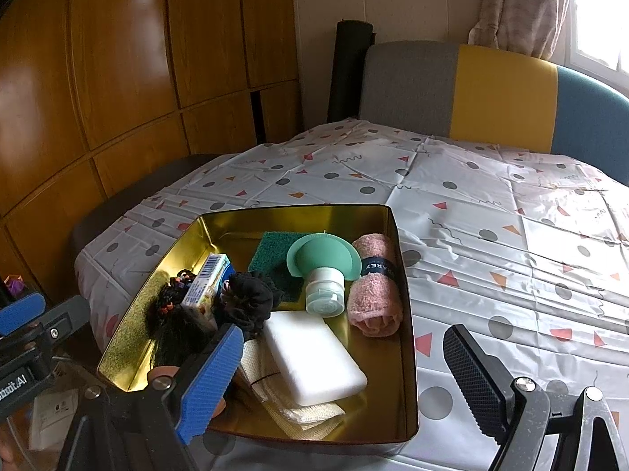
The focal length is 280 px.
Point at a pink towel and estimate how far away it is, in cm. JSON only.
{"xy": [372, 303], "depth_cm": 23.4}
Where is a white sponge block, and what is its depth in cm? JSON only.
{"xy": [318, 369], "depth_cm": 18.3}
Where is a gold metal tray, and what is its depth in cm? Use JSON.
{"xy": [380, 416], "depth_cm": 19.0}
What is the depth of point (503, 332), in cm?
24.3
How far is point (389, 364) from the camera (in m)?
0.226
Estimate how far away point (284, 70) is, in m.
1.195
